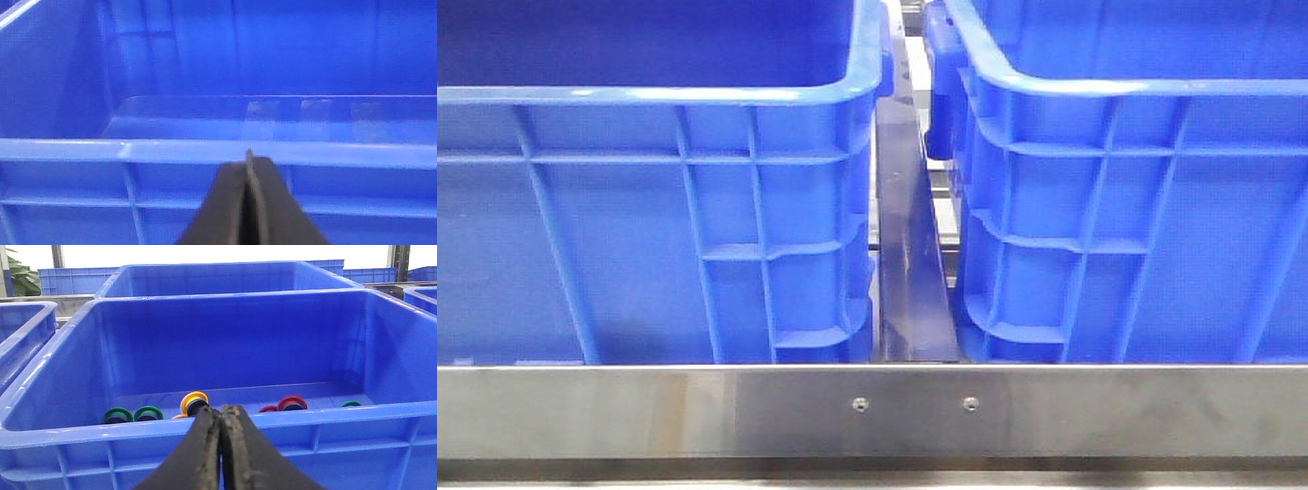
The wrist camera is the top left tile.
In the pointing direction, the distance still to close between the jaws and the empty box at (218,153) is 89 millimetres.
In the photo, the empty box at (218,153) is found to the left of the gripper.
